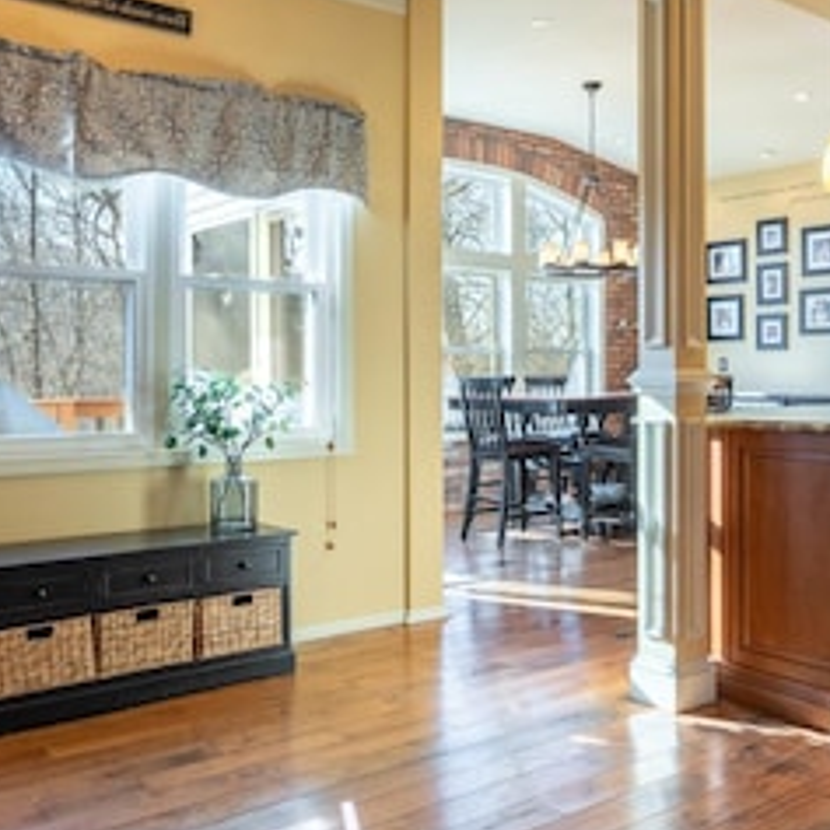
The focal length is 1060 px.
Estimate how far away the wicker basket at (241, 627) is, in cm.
368.6
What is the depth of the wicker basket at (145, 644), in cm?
344.9
